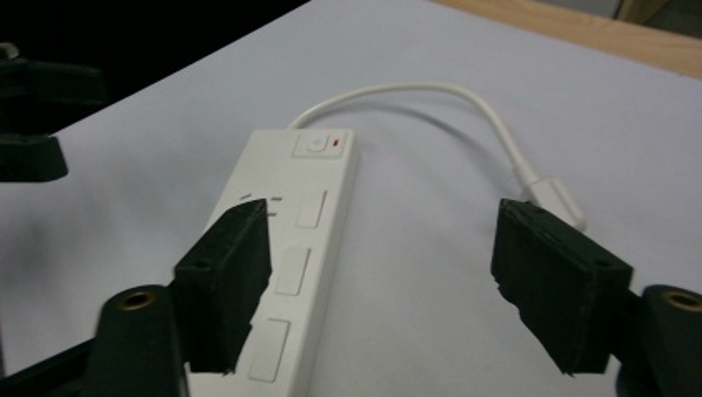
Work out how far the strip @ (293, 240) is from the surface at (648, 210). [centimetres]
21.5

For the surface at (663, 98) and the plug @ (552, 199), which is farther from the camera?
surface at (663, 98)

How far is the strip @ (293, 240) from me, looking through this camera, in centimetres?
21.8

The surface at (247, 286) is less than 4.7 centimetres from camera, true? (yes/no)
no

